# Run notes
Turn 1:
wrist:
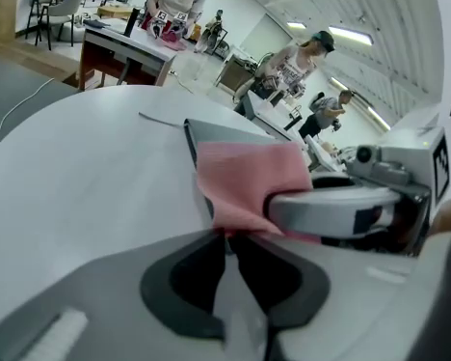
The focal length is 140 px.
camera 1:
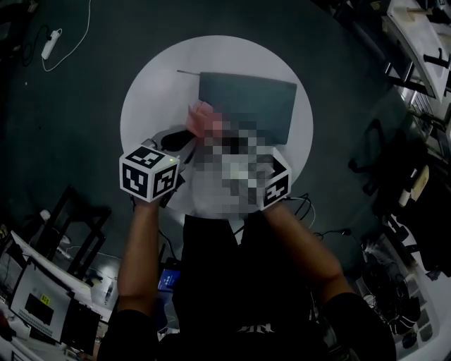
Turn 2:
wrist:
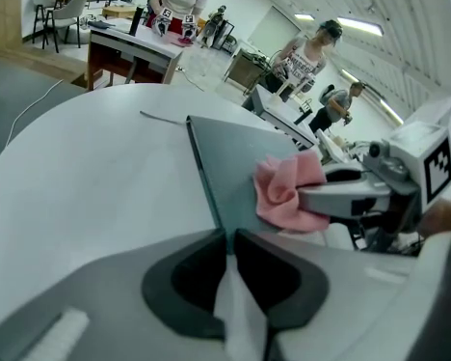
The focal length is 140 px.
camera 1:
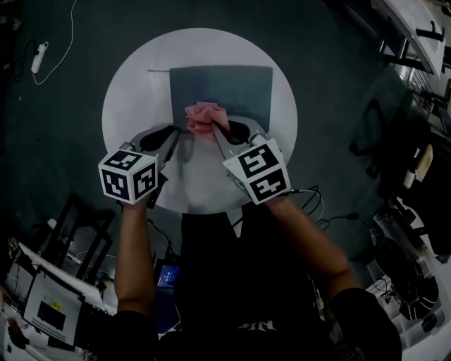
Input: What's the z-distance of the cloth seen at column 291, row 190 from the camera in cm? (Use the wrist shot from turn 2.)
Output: 14.1
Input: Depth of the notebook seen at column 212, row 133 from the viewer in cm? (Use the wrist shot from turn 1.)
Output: 17.7
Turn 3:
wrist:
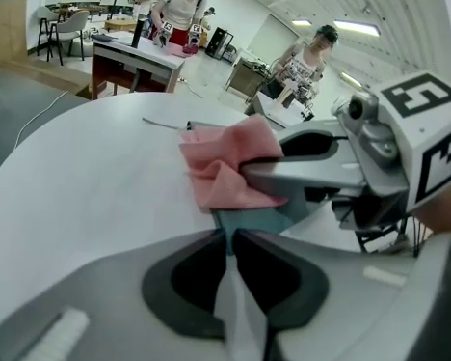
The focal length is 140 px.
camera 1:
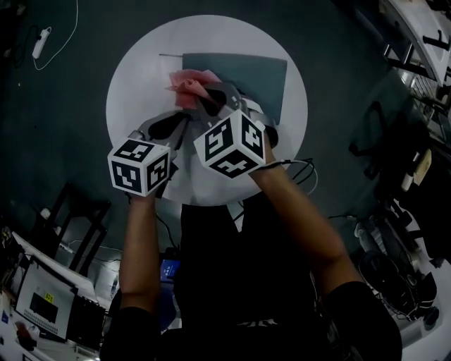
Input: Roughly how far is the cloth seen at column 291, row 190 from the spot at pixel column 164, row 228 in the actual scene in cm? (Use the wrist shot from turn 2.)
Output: 12.1
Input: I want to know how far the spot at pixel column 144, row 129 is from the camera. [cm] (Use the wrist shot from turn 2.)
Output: 13.3
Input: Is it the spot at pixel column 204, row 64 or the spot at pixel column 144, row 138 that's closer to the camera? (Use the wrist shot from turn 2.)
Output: spot at pixel column 144, row 138
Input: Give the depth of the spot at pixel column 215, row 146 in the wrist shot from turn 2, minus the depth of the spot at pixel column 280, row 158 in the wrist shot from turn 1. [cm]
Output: 5.6
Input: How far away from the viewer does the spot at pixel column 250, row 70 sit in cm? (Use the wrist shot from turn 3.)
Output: 247.3
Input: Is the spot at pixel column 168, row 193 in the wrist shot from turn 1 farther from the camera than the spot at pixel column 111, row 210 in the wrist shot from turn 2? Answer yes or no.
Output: Yes
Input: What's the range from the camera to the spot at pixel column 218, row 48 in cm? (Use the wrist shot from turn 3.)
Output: 388.7
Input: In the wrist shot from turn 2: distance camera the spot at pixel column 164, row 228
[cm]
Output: 10.8
